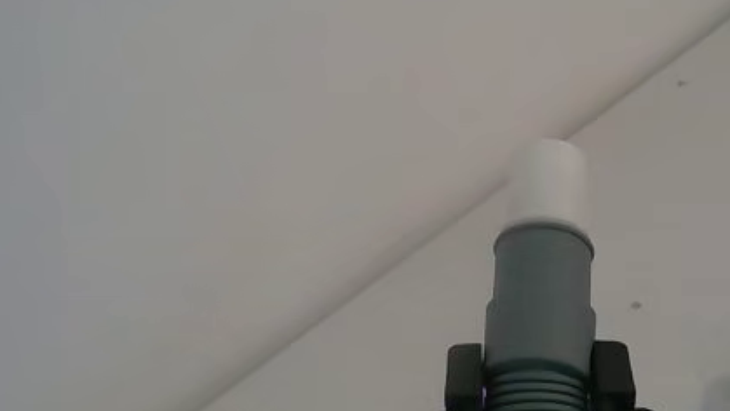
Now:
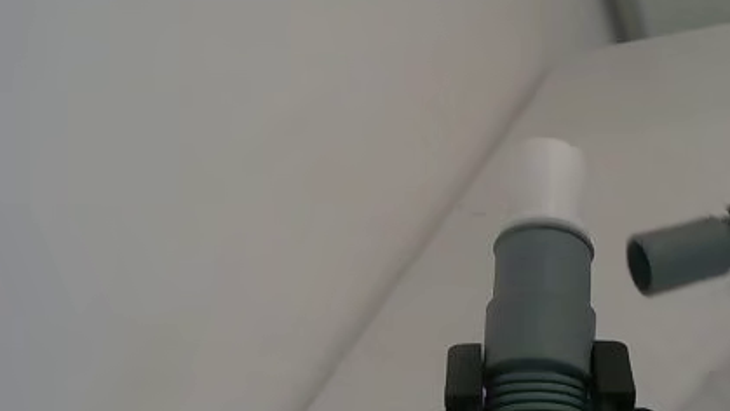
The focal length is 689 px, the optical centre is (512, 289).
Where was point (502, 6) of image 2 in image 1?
out of view
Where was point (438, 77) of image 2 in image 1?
out of view
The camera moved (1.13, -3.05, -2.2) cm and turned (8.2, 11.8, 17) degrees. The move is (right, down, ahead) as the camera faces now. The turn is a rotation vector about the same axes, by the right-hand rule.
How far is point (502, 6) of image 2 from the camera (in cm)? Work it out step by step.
In image 1: out of view, so can't triangulate
Depth: about 68.3 cm
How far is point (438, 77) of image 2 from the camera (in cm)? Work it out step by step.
In image 1: out of view, so can't triangulate
Depth: about 59.2 cm
